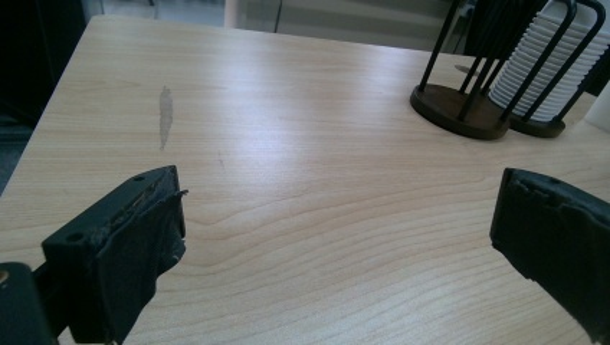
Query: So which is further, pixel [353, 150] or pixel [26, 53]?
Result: Pixel [26, 53].
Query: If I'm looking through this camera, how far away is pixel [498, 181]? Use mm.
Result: Looks like 258 millimeters.
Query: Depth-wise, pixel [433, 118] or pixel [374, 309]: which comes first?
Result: The nearer one is pixel [374, 309].
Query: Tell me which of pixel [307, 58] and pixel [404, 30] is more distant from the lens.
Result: I think pixel [404, 30].
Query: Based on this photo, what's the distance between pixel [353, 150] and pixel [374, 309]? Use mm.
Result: They're about 134 millimeters apart.
